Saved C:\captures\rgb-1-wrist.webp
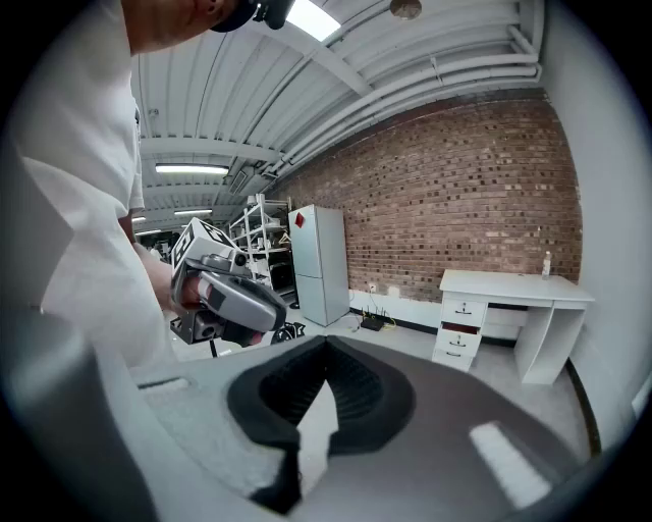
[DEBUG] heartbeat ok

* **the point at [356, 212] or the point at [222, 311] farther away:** the point at [356, 212]
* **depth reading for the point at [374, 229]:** 1.88 m
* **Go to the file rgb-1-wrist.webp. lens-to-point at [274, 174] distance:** 2.90 m
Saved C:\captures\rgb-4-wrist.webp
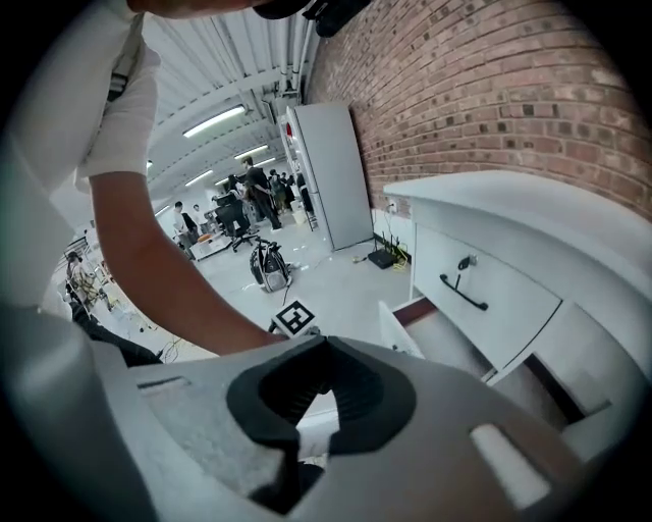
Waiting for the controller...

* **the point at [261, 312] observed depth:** 1.21 m
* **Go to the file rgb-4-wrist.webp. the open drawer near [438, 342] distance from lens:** 0.36 m
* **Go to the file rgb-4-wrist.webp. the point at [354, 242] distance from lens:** 1.76 m
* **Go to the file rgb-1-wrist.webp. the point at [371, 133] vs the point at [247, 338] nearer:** the point at [247, 338]
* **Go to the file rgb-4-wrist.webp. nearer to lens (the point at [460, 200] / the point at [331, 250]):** the point at [460, 200]
